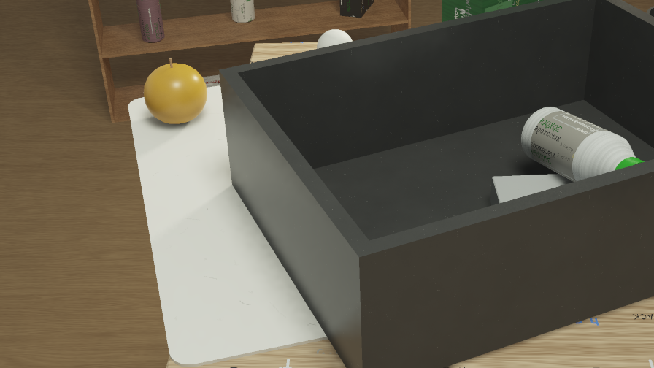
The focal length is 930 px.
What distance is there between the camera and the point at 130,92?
9.127 feet

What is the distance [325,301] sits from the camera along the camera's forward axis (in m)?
0.680

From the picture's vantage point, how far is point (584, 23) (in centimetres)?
93.8

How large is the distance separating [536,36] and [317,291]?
15.17 inches

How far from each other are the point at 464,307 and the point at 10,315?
152.4 cm

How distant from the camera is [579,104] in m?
0.981

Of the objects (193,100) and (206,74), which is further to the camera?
(206,74)

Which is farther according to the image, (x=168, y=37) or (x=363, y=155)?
(x=168, y=37)

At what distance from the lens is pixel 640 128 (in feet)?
2.993

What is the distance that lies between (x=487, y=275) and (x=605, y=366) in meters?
0.115

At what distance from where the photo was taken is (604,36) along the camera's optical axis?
931mm

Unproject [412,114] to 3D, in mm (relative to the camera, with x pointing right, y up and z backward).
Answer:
(84, 68, -910)

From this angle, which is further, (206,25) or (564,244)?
(206,25)

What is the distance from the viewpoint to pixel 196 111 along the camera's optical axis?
0.971m

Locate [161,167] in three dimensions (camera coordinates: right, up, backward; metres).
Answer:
(-0.162, 0.016, -0.917)

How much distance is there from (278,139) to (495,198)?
21.2cm

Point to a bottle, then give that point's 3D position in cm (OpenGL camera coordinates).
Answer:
(574, 145), at (20.6, 3.2, -78.0)

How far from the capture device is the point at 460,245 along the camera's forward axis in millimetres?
614
